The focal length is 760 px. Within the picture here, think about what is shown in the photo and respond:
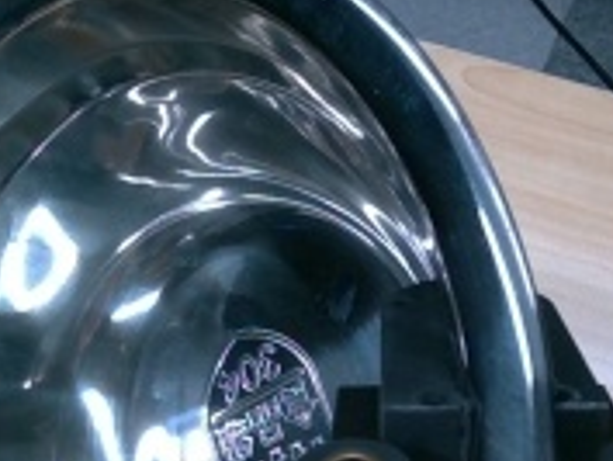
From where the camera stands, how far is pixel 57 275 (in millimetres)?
185

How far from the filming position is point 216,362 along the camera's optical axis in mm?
174

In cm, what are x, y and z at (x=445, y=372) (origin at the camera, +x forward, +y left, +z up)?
(7.9, -1.5, -1.5)

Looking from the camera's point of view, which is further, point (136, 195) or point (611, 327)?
point (611, 327)

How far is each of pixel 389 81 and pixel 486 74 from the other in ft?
0.953

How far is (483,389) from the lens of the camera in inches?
3.00

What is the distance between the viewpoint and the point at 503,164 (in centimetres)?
33.3

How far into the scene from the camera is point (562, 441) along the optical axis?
0.248 ft

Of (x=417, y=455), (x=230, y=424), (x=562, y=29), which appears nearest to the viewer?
(x=417, y=455)

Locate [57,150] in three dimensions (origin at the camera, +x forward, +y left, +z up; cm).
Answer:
(17.8, 5.5, 1.7)

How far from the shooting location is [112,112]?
0.172 m

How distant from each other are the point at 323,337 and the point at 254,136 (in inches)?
1.75

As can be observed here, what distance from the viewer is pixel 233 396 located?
17.1 centimetres

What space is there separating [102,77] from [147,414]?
0.248 feet

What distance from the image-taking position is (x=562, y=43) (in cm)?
125.8

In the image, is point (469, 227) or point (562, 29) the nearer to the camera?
point (469, 227)

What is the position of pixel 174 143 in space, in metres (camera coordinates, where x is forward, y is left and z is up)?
(0.172, 0.028, 0.019)

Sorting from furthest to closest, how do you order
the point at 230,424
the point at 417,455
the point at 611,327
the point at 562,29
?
the point at 562,29
the point at 611,327
the point at 230,424
the point at 417,455

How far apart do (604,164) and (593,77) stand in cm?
96.6

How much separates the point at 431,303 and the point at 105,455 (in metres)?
0.114

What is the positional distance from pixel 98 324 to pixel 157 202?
0.033 metres

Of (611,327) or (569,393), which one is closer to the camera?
(569,393)

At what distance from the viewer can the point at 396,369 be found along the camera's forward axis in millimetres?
81
